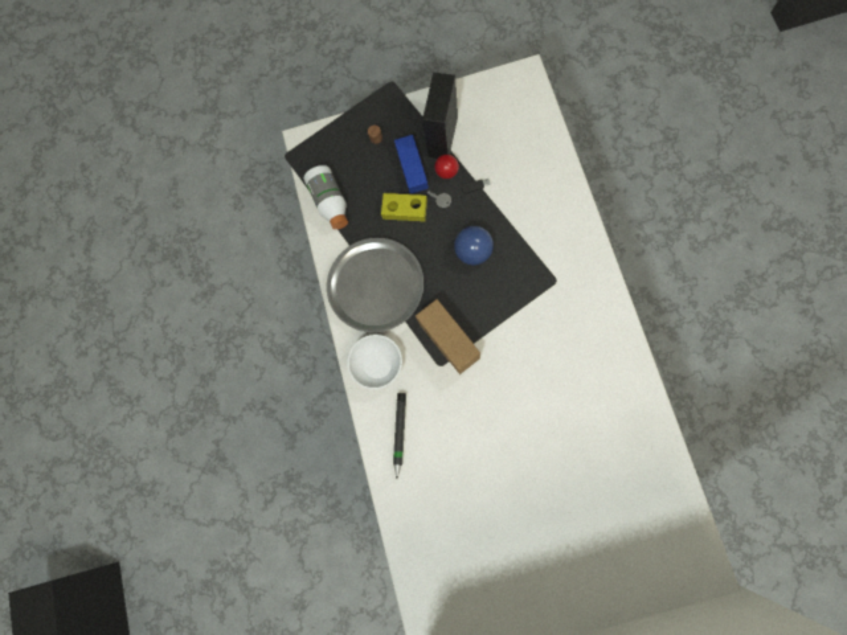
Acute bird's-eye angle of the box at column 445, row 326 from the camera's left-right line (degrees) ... 52
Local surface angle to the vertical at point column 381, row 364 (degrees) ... 90
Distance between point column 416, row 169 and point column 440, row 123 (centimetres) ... 11
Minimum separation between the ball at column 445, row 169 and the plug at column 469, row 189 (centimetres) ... 2
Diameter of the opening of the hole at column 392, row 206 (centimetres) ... 2
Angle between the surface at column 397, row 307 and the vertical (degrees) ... 89
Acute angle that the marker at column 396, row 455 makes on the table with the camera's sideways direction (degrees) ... 87
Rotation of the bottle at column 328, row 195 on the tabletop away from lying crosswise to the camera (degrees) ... 66
